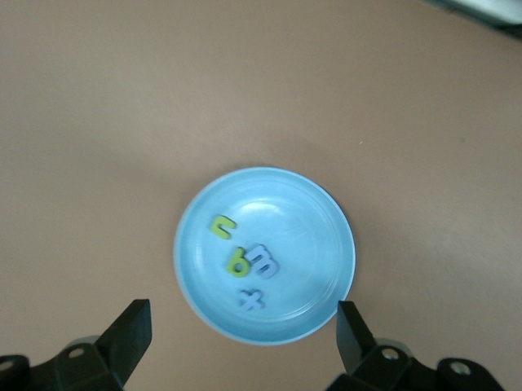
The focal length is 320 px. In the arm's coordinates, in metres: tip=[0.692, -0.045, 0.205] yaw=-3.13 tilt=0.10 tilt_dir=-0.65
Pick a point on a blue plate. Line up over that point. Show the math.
Blue plate: at (265, 250)
Going straight down, the gripper lands at: (268, 247)
Offset right in the picture ≈ -0.003 m
Offset up in the picture ≈ -0.003 m
Picture right, in the arm's axes = (cos(yaw), sin(yaw)) = (cos(-3.13), sin(-3.13)) = (-1.000, -0.012)
Picture up, in the arm's axes = (-sin(yaw), cos(yaw)) = (0.012, -1.000)
Move = offset right × picture right + offset up × picture up = -0.003 × (-1.000, -0.012) + (-0.003) × (0.012, -1.000) = (0.003, 0.003) m
Target = tip + move = (0.692, -0.045) + (0.003, 0.003) = (0.695, -0.042) m
Length of the move = √(0.003² + 0.003²) = 0.004 m
Lined up to begin with (within 0.02 m)? 0.004 < 0.02, so yes
